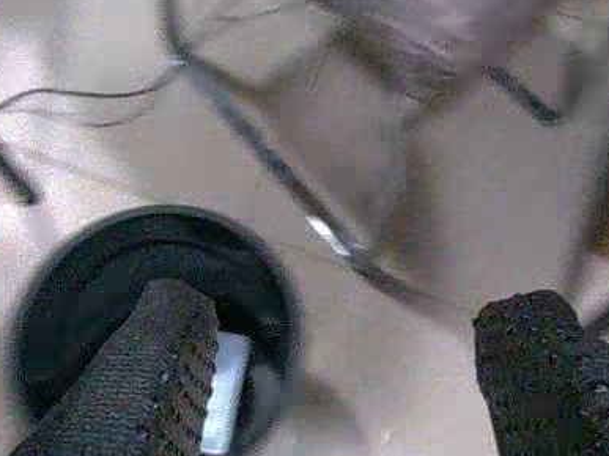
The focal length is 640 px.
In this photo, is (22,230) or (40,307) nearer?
(40,307)

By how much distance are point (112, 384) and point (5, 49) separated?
1.028m

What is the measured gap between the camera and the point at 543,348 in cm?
8.0

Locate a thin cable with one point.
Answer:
(71, 99)

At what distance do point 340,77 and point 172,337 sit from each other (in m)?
0.893

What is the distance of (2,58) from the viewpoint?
3.138 ft

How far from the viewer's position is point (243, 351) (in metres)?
0.714

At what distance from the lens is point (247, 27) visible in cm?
97.8

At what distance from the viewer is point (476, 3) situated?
0.459 meters

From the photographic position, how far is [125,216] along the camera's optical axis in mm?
572

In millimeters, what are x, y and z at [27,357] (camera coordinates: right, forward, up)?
(-238, 542, -111)

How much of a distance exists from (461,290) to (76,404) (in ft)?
2.574

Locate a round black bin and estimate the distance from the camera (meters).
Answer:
[76,319], 0.620 meters

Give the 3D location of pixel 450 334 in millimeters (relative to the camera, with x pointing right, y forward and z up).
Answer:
(182, 791, -132)

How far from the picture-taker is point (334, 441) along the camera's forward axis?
73.6cm

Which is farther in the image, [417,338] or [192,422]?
[417,338]

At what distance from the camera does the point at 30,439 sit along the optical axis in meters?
0.064

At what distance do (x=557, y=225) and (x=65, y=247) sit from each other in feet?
2.052

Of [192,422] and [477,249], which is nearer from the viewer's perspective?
[192,422]
